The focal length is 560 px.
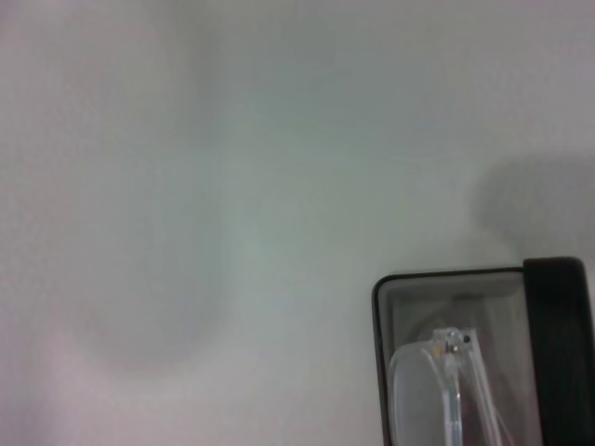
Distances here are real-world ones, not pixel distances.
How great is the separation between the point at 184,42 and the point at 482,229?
0.537 feet

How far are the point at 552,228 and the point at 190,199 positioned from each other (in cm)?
16.2

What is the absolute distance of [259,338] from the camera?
0.811ft

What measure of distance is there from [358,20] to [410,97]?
4.5cm

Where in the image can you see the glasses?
(437, 389)

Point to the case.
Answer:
(464, 353)

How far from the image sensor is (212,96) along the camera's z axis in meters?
0.264

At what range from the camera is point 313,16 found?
27.0 cm

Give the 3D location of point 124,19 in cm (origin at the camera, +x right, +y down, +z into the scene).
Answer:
(-8.6, -9.8, 27.1)

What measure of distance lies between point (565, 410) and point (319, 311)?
10.9 centimetres

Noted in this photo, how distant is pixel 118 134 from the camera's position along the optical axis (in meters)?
0.262

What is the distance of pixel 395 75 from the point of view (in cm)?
26.3

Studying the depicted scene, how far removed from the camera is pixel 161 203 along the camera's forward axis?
0.257 meters

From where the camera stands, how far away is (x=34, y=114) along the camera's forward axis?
0.265m

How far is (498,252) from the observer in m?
0.250

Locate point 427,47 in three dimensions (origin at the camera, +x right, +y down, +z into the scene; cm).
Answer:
(5.8, -8.3, 26.4)
